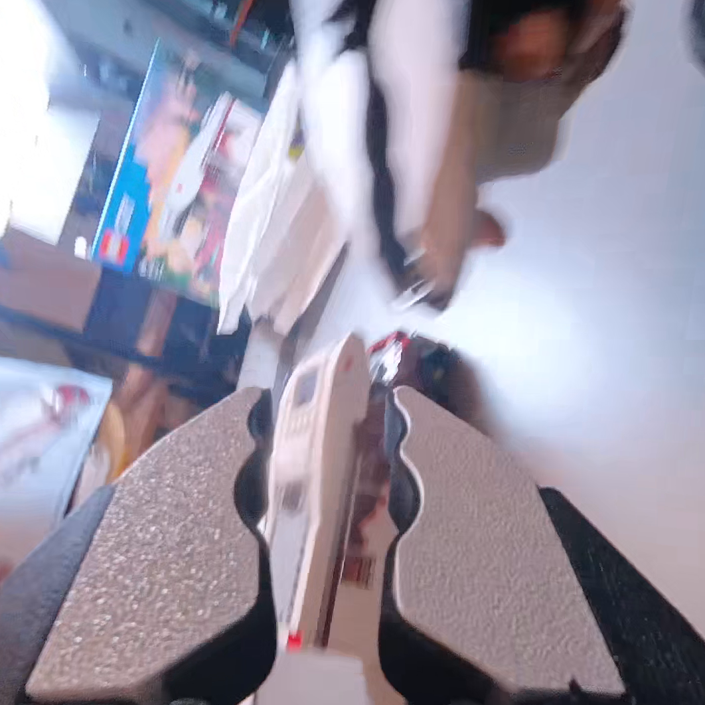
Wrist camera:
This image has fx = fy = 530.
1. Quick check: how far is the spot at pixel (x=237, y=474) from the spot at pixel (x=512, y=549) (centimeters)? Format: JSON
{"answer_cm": 4.8}
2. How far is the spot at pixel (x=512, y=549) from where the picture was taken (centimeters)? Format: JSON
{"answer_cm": 7.9}
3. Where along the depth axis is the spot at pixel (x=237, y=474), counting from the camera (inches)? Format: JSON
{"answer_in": 3.7}
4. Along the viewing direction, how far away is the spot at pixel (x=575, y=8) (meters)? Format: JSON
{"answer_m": 0.162}
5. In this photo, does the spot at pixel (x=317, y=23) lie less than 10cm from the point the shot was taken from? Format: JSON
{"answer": false}
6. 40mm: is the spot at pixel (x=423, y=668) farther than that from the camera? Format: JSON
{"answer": true}
